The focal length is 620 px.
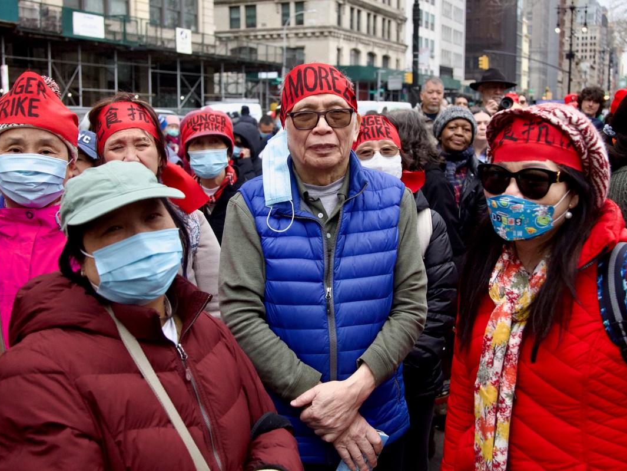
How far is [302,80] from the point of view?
299cm

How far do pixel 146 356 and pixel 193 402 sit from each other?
0.22m

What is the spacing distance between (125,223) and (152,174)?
8.1 inches

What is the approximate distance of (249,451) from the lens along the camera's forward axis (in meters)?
2.20

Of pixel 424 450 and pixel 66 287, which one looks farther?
pixel 424 450

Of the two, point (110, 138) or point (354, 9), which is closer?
point (110, 138)

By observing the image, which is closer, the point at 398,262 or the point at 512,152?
the point at 512,152

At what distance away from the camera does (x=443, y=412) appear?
18.4ft

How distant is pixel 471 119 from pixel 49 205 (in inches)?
166

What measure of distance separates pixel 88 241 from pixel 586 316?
5.60 feet

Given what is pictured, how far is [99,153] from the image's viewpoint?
12.8ft

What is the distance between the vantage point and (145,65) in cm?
3230

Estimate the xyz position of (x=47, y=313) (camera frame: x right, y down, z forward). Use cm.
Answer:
(-81, 24, 187)

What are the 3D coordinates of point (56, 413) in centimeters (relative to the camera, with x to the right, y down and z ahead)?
(-70, 49, 169)

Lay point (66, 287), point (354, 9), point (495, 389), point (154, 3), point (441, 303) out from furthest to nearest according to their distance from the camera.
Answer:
point (354, 9), point (154, 3), point (441, 303), point (495, 389), point (66, 287)

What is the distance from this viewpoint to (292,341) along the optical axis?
2817 millimetres

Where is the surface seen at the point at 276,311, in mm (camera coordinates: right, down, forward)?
(-167, 347, 2835)

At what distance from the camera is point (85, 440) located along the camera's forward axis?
1714mm

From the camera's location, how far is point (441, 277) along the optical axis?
3685 millimetres

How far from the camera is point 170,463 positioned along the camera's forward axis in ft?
6.04

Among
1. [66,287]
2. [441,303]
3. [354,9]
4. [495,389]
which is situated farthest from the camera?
[354,9]

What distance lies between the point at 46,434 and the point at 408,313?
1.74 meters

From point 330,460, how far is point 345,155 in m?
1.43
